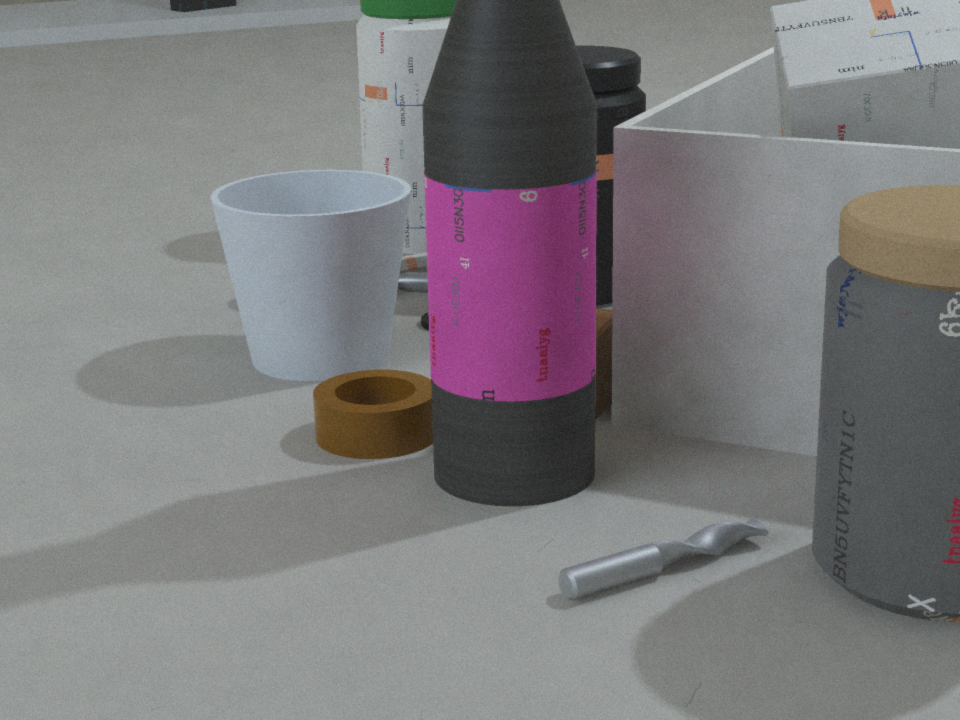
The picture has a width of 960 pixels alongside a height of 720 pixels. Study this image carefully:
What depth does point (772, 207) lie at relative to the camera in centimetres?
58.8

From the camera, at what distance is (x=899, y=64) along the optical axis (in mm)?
578

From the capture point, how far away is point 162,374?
2.338 ft

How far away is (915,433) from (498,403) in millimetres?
152

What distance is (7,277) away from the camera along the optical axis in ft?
2.835

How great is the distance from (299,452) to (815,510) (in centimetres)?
20.9

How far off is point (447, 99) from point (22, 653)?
0.222m

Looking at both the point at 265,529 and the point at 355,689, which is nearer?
the point at 355,689

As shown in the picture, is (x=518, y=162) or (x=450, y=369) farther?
(x=450, y=369)

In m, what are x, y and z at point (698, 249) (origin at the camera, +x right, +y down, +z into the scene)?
(0.082, -0.041, 0.606)

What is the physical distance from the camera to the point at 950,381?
457mm

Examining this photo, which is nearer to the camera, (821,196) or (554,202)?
(554,202)

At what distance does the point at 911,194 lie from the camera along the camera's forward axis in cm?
50.0

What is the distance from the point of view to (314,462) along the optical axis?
615mm

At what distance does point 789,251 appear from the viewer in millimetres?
590

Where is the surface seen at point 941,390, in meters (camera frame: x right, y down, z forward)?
(0.131, 0.009, 0.459)

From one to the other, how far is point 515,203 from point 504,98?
35mm
